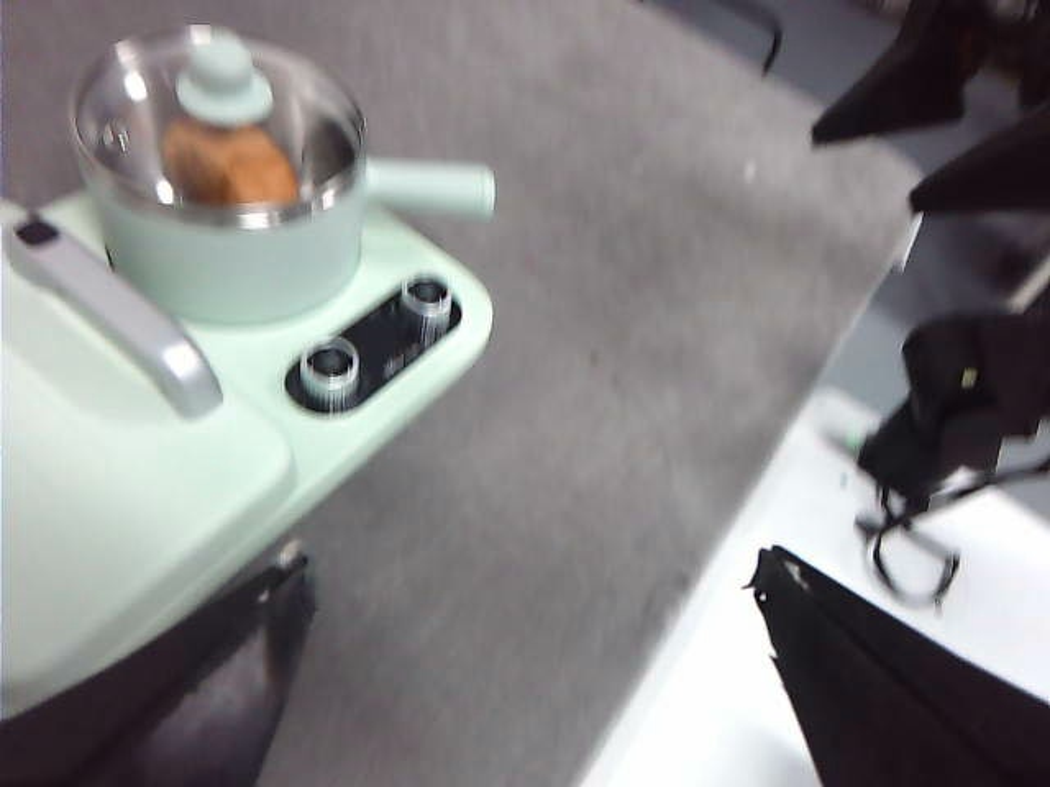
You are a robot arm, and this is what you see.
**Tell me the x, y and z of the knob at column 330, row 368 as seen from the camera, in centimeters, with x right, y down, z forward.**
(-12.0, -1.5, 43.3)

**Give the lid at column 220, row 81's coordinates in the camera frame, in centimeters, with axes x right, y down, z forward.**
(-16.5, -16.4, 39.1)

